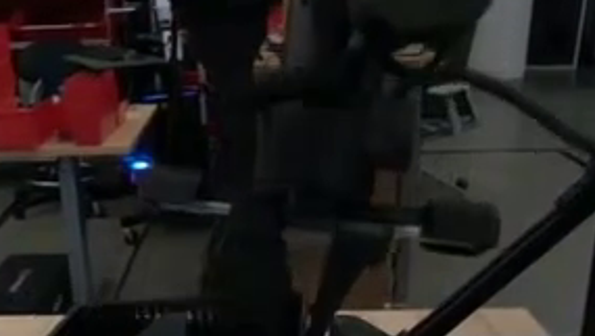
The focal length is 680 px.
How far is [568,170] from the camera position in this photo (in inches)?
176.13

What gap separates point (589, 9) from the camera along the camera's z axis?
18.906 feet

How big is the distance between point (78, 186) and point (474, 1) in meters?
2.393

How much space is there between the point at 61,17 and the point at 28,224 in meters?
1.269

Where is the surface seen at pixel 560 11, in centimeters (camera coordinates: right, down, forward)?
(203.6, -121.4, 576.4)

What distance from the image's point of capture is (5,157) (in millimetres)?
2046

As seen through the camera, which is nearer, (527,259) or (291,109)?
(291,109)

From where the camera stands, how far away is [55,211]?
377.4cm

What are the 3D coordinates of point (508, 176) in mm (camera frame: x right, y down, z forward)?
(1253, 61, 4297)

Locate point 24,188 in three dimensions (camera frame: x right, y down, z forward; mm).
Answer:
(-1569, 113, 3715)

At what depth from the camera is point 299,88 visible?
34.3cm

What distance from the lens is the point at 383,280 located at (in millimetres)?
2435

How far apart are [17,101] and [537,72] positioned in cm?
459.3

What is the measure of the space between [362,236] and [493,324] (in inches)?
21.99

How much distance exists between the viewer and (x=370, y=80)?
0.331 meters

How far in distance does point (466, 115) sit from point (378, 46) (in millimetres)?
3477

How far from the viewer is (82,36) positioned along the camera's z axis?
3931 mm

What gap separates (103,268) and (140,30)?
1.624 metres

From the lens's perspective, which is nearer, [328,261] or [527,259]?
[328,261]

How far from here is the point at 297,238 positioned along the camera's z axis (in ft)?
1.151
